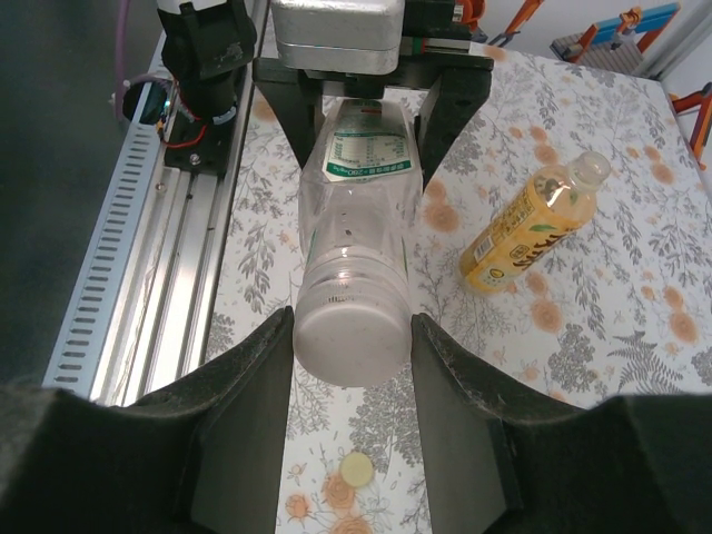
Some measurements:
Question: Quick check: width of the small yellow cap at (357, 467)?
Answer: 1.2 in

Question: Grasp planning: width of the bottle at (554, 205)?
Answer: 2.2 in

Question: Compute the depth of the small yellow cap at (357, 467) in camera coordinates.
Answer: 15.9 in

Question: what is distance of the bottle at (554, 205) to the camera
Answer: 14.3 in

